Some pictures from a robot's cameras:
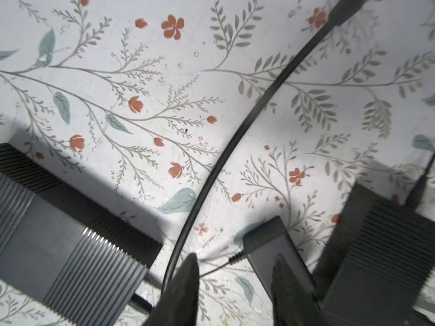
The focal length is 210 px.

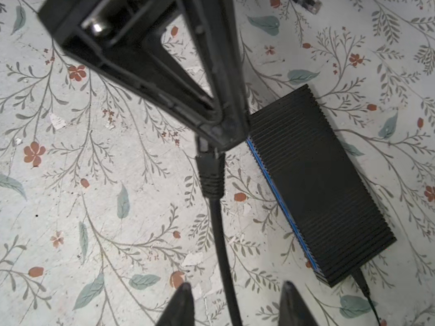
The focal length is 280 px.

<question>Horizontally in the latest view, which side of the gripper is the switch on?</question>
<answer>right</answer>
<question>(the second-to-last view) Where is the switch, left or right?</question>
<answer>left</answer>
